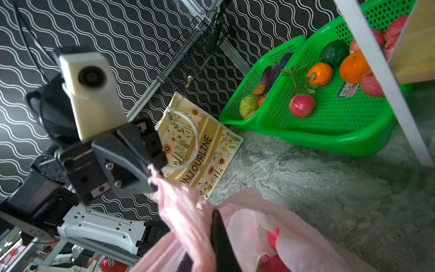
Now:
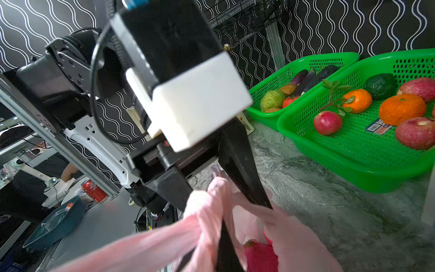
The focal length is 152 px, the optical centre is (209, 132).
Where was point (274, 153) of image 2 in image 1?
[267, 154]
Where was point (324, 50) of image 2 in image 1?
[276, 43]
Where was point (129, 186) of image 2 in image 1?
[135, 247]
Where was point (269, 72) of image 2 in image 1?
[240, 81]
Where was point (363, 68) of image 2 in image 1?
[312, 44]
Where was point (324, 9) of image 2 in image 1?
[259, 13]
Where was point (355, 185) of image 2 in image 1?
[349, 155]
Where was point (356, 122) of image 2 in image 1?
[328, 93]
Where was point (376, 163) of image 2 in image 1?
[359, 124]
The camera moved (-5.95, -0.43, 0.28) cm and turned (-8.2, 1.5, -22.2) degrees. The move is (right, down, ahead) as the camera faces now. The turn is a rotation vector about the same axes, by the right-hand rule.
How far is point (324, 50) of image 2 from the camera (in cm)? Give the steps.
Same point in image 1: (276, 43)
Lens distortion: small, but non-square pixels can throw off triangulation
Depth ≈ 58.6 cm
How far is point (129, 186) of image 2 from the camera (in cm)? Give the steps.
Same point in image 1: (135, 247)
Lens distortion: small, but non-square pixels can throw off triangulation
Depth ≈ 40.3 cm
